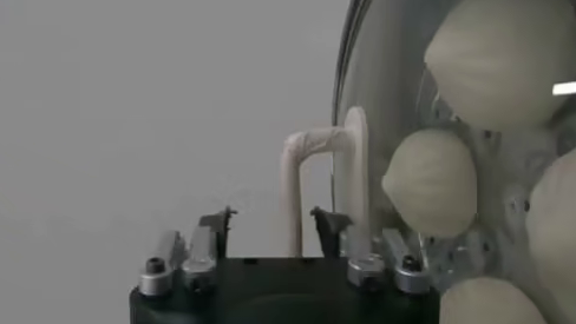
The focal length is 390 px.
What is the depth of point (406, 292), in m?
0.14
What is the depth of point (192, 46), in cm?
51.8
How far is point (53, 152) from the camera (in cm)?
49.3
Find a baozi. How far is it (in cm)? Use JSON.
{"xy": [430, 177], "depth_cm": 25.7}
